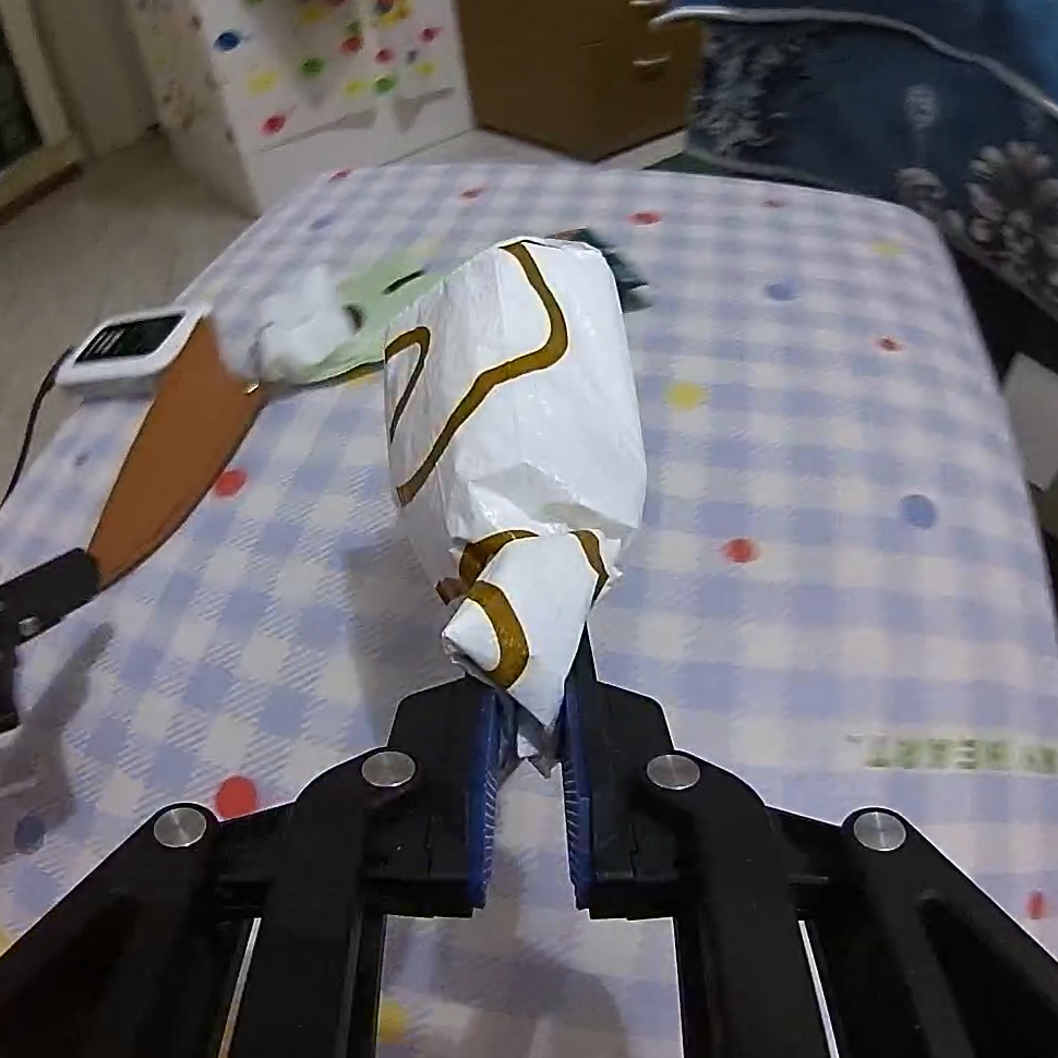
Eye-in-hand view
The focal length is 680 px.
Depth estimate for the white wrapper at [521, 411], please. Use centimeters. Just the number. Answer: 12.4
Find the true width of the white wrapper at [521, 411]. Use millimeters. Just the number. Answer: 48
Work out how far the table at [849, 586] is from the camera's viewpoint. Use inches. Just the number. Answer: 7.7
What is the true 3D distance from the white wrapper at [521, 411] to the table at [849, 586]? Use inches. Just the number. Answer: 5.3
